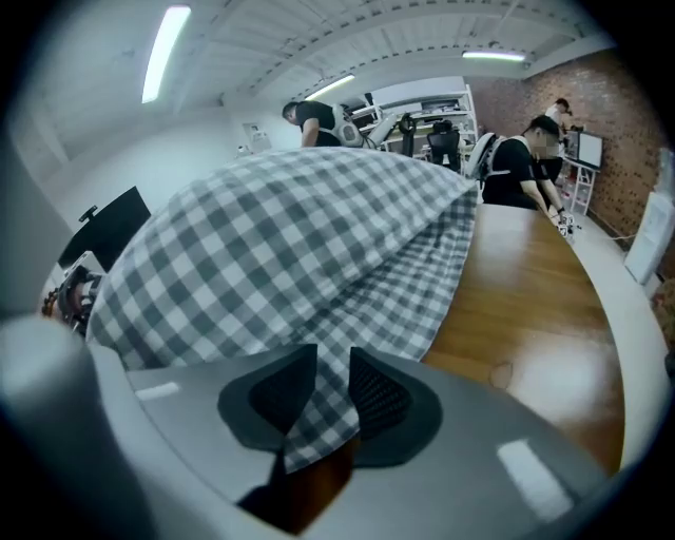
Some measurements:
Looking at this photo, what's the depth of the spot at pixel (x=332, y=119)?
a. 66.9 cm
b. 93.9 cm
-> b.
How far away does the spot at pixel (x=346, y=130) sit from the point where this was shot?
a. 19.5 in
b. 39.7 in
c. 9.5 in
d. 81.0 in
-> b.
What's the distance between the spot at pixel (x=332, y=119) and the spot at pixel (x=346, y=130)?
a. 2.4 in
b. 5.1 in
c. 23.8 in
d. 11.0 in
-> b.
